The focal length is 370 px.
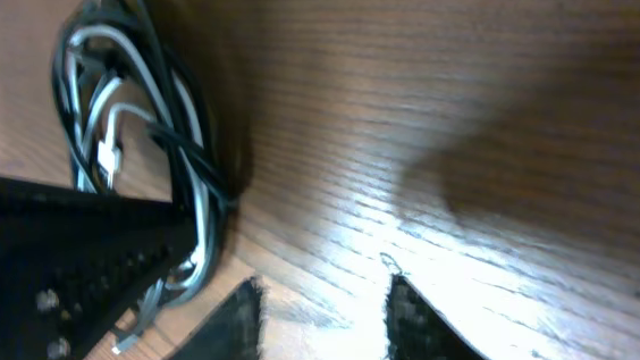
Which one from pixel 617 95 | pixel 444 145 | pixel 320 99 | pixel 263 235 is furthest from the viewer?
pixel 263 235

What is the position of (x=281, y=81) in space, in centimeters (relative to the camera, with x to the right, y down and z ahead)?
(-1.5, -3.9, 14.4)

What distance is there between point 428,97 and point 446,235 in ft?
0.15

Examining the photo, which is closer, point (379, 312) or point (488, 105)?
point (488, 105)

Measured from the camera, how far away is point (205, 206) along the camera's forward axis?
0.16 m

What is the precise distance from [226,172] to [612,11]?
14.4cm

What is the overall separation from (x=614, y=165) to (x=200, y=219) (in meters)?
0.14

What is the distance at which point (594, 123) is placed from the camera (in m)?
0.10

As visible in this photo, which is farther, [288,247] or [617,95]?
[288,247]

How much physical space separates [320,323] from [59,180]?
22.5 centimetres

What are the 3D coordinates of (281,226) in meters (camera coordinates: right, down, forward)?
(-0.016, 0.020, 0.157)

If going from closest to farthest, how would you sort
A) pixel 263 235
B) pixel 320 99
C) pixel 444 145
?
pixel 444 145 → pixel 320 99 → pixel 263 235

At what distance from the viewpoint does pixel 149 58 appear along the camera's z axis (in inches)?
6.05

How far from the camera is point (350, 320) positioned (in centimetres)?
14.6

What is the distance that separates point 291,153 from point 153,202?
63 millimetres

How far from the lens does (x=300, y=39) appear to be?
13.7cm

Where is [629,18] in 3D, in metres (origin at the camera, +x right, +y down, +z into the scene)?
(0.074, -0.039, 0.088)

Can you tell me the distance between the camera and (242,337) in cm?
7.3

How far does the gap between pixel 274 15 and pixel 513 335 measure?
13.9 centimetres

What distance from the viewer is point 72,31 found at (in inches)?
7.21

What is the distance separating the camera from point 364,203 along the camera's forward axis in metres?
0.13

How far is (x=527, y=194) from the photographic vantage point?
10.6 cm

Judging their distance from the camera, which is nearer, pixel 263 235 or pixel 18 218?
pixel 18 218
